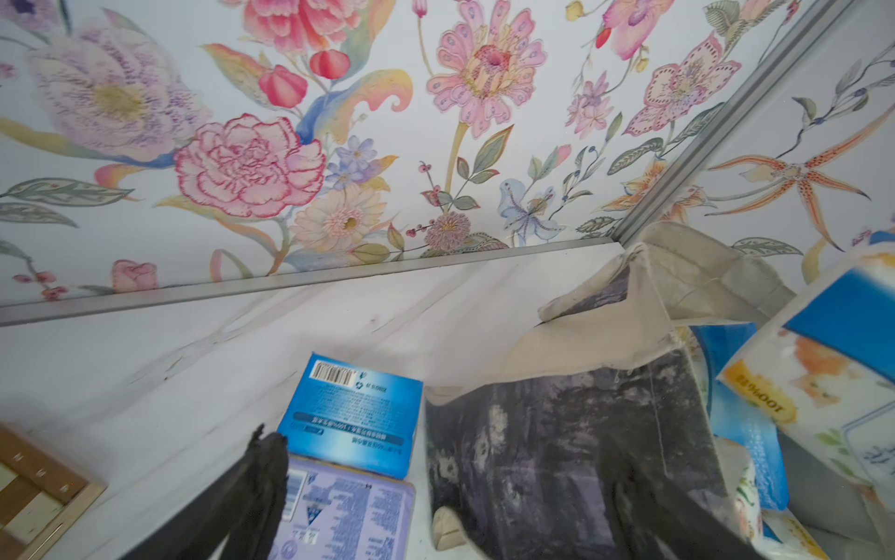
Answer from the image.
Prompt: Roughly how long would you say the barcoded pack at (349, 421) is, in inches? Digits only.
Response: 5.1

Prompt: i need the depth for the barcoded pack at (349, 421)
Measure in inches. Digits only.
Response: 12.5

